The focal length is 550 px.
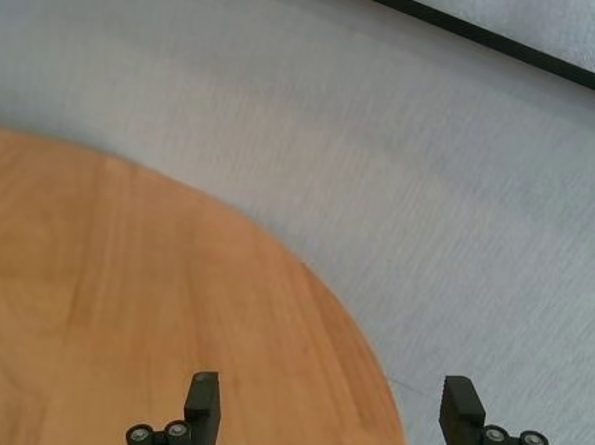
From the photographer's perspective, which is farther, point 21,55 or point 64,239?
point 21,55

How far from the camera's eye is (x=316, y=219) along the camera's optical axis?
0.566 m

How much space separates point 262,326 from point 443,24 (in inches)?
11.16

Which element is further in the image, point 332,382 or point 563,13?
point 563,13

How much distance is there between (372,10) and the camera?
0.481 meters

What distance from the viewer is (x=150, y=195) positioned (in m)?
0.544

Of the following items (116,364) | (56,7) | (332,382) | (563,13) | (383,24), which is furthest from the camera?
(56,7)

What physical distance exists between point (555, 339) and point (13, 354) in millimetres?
483

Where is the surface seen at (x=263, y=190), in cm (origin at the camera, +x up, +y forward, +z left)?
(3.3, 57.0, 3.5)

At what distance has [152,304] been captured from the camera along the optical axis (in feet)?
1.307

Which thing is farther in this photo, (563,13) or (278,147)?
(278,147)

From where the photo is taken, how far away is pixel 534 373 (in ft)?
1.836

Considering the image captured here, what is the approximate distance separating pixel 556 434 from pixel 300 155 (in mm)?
405

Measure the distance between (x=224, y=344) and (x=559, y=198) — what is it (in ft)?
1.072

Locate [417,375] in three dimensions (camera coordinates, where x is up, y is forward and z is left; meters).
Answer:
(-0.169, 0.597, -0.132)

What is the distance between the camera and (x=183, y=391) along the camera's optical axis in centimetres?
33.4

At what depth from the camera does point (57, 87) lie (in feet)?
1.945

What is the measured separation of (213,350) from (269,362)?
0.132ft

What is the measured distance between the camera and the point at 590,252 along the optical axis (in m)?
0.503

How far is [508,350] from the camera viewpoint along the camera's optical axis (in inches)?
21.99

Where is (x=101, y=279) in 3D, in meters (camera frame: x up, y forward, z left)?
(-0.043, 0.404, 0.146)

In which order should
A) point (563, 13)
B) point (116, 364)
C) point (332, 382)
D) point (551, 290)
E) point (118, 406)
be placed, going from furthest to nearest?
point (551, 290)
point (563, 13)
point (332, 382)
point (116, 364)
point (118, 406)

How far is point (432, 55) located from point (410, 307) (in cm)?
25.2
